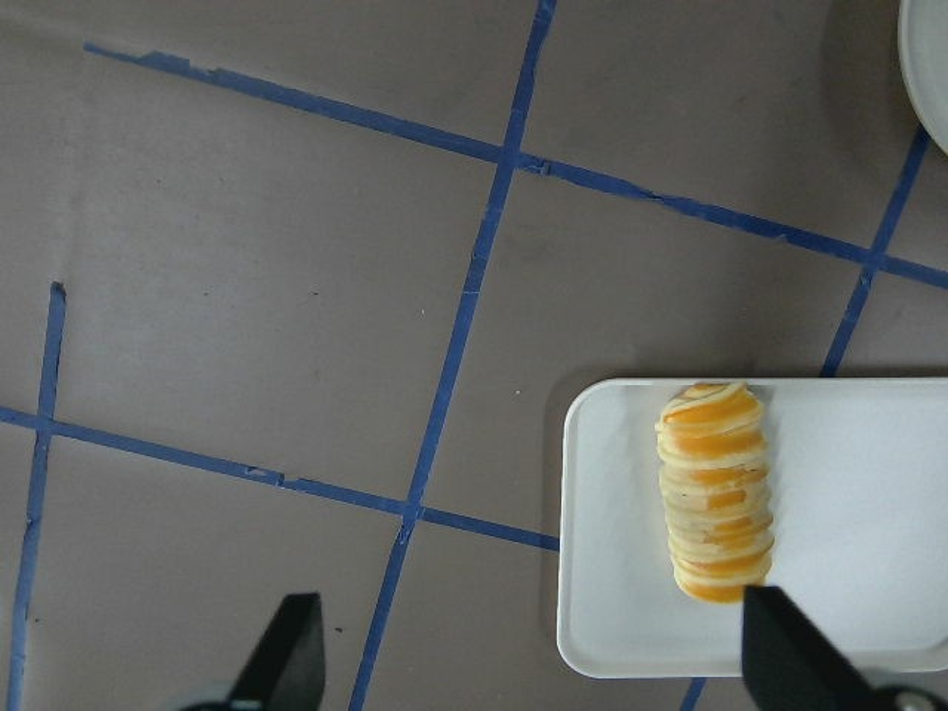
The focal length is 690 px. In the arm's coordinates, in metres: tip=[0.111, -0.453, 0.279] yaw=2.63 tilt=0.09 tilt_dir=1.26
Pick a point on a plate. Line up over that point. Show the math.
Plate: pixel (856, 477)
Going straight down, the gripper lands at: (488, 359)
Error right in the picture ≈ 0.244 m
Error up in the picture ≈ -0.087 m
Picture right, in the arm's axes = (cos(yaw), sin(yaw)) = (cos(2.63), sin(2.63)) = (-0.872, 0.490)
Picture up, in the arm's axes = (-sin(yaw), cos(yaw)) = (-0.490, -0.872)
Move = error right × picture right + error up × picture up = 0.244 × (-0.872, 0.490) + (-0.087) × (-0.490, -0.872) = (-0.170, 0.195) m
Goal = tip + move = (0.111, -0.453) + (-0.170, 0.195) = (-0.059, -0.258) m
Length of the move = √((-0.170)² + 0.195²) = 0.259 m
Already lined up (within 0.02 m)? 0.259 ≥ 0.02, so no
